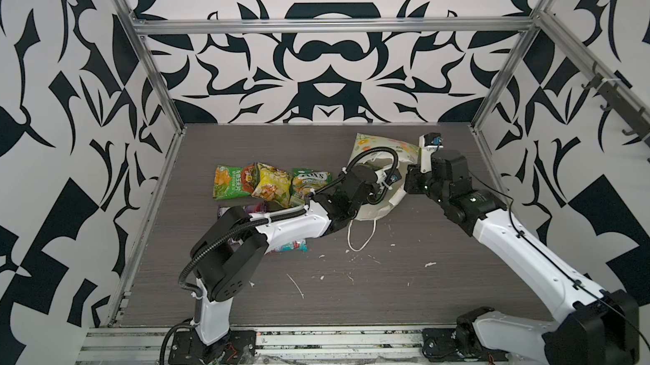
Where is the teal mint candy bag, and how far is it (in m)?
(302, 245), 0.902 m
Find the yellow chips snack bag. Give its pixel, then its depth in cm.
(273, 184), 97.9 cm
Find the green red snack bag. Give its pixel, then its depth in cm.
(231, 182), 102.1 cm
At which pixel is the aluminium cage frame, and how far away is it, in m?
(580, 57), 0.766 m
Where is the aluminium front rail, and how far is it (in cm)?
(520, 348), 53.7 cm
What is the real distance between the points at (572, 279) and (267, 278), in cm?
67.2
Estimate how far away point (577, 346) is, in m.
0.406
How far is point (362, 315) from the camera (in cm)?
80.5
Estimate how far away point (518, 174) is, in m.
1.043
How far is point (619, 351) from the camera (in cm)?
42.1
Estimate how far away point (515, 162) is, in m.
1.035
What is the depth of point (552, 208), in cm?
89.0
